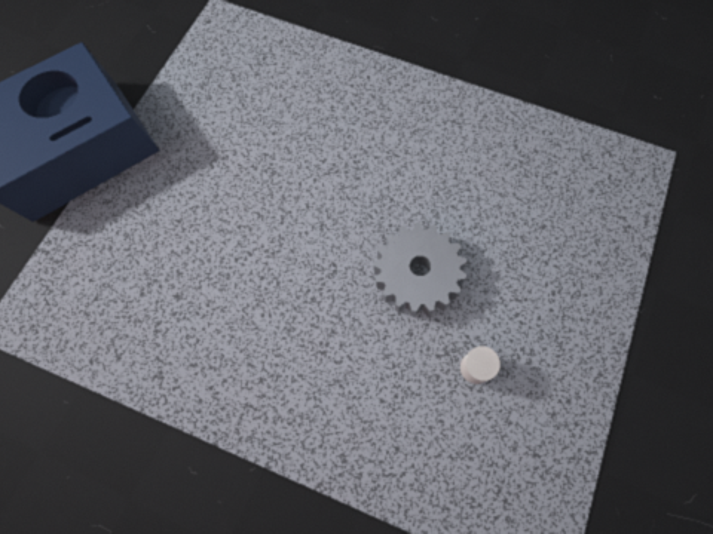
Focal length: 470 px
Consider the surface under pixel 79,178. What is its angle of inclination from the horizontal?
Around 90°
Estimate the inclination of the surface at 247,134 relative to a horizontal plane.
Around 0°
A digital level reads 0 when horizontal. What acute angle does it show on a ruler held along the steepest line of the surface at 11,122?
Around 0°
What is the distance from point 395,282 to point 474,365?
Around 0.064 metres
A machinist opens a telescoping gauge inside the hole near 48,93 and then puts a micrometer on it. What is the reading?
Around 0.035 metres
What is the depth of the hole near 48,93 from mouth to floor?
Around 0.015 metres
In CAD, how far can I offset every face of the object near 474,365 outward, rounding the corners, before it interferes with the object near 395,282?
Around 0.029 metres
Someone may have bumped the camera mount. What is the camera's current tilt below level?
Around 71°
